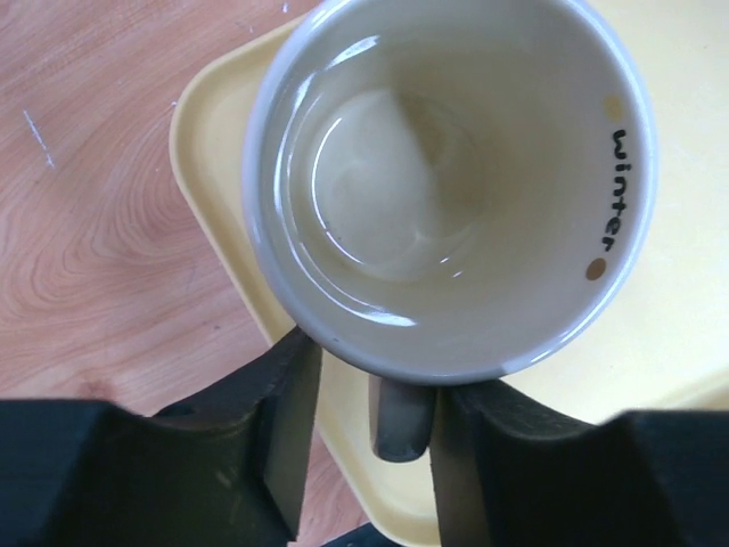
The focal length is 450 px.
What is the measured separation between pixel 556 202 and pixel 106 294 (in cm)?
17.2

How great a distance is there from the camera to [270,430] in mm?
76

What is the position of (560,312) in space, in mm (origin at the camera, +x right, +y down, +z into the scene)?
(43, 8, 102)

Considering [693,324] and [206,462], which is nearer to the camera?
[206,462]

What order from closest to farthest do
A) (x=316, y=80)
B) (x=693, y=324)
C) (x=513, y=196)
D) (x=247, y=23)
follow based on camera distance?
1. (x=316, y=80)
2. (x=513, y=196)
3. (x=247, y=23)
4. (x=693, y=324)

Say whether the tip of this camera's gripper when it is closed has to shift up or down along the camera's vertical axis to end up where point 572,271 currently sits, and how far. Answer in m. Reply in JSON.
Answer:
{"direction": "up", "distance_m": 0.020}

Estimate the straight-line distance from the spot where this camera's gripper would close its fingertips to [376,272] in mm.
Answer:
22

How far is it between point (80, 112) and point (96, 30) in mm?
30

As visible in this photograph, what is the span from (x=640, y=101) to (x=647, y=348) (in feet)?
0.459

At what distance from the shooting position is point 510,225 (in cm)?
13.8

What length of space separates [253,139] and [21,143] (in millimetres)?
142

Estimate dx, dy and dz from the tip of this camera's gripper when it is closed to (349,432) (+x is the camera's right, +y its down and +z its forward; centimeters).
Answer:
(-0.9, 5.0, 4.6)

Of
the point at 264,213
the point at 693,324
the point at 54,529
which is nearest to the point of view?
the point at 54,529

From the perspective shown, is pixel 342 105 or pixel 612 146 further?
pixel 342 105

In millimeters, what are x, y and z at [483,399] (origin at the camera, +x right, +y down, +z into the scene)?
(21, 23, 85)

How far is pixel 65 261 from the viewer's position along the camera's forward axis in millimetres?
177

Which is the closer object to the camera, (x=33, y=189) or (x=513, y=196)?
(x=513, y=196)

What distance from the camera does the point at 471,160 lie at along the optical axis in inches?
6.03

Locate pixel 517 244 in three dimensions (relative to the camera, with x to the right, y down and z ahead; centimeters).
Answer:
(4.3, -1.0, 13.0)

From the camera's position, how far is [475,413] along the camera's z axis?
7.7 cm

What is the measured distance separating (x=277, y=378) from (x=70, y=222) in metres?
0.135

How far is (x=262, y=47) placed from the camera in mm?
159

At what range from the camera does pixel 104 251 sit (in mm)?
177

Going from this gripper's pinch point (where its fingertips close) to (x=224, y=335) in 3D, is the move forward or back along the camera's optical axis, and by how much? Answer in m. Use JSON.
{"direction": "forward", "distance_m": 0.037}

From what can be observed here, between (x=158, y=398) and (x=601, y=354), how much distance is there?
0.194 meters

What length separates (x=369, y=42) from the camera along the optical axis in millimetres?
109

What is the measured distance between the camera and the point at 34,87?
0.164m
